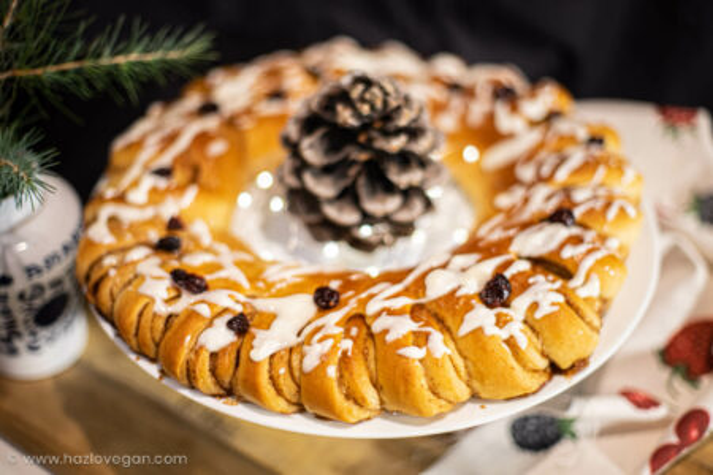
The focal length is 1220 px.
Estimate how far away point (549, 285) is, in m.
0.610
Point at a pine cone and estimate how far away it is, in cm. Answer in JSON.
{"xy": [360, 162], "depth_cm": 68.3}
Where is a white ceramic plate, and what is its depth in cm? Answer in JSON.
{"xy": [471, 409], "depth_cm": 60.4}
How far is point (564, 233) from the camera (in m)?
0.634
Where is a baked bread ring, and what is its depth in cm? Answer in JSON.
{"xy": [385, 314], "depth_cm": 60.8}
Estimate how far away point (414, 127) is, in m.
0.678
